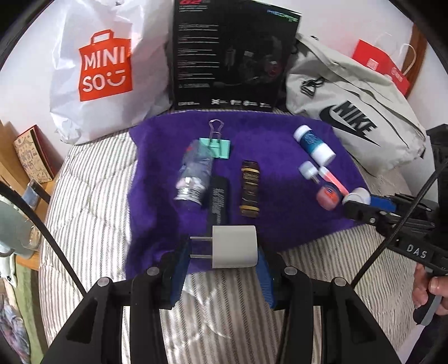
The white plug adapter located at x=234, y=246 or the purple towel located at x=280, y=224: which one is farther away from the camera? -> The purple towel
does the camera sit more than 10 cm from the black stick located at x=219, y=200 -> Yes
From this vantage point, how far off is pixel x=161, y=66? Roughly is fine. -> 21 cm
